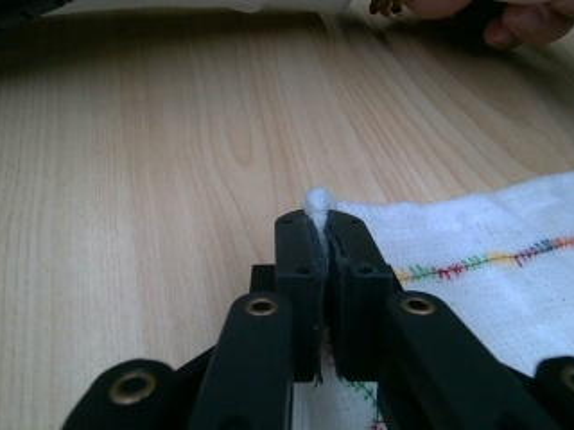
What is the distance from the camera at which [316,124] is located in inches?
6.42

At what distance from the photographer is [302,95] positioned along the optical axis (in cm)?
17.1

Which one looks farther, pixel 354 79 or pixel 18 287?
pixel 354 79

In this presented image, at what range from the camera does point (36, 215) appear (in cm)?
13.0

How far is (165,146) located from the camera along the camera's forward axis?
0.492 feet

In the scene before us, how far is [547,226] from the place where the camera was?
147 mm

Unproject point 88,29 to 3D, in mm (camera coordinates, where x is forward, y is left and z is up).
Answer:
(181, 93, 87)

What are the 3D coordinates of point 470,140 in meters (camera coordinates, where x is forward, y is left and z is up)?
(0.167, -0.079, 0.032)

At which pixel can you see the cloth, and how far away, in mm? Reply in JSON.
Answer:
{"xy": [533, 303], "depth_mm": 130}

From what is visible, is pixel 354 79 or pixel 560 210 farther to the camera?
pixel 354 79

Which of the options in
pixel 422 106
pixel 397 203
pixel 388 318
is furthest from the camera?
pixel 422 106

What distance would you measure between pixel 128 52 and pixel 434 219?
151 millimetres

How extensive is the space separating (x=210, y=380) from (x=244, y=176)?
0.100m

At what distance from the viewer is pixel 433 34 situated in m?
0.204

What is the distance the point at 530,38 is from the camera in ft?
0.582

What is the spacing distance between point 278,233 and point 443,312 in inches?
1.56

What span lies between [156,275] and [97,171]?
0.048m

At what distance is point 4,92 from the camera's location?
156mm
